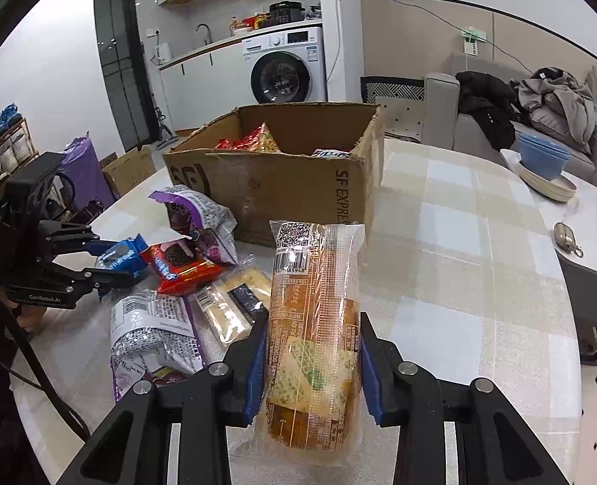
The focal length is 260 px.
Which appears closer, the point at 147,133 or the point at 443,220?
the point at 443,220

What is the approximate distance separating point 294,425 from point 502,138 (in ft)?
5.78

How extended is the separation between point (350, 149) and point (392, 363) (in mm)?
330

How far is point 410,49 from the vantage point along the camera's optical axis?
1.65 meters

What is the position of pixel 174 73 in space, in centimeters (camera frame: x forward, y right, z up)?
(224.3, -142.2, 193.2)

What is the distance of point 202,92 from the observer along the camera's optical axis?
230.2cm

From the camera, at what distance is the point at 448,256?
0.25 meters

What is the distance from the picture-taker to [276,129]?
375 millimetres

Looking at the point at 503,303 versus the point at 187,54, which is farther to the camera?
the point at 187,54

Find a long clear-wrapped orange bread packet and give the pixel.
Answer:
(312, 336)

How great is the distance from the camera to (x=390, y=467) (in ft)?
0.38

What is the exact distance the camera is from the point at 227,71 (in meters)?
2.02

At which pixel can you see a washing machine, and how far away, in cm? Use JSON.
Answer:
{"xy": [285, 68], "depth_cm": 180.7}

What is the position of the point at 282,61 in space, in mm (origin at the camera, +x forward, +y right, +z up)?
(1733, -150, 1476)

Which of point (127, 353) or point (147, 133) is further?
point (147, 133)

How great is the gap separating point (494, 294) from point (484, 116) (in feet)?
5.04

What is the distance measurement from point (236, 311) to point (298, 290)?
126 millimetres

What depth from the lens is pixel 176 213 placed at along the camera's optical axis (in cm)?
24.7

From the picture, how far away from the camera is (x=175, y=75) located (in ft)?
7.42
